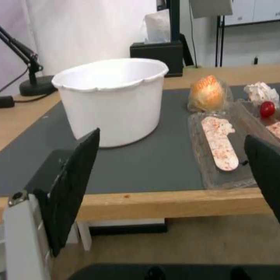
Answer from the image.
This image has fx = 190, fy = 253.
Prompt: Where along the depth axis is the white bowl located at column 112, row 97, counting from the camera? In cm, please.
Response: 31.1 cm

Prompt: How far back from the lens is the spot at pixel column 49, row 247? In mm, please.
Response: 79 mm

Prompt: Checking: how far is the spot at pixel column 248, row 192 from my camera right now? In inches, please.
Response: 9.4 in

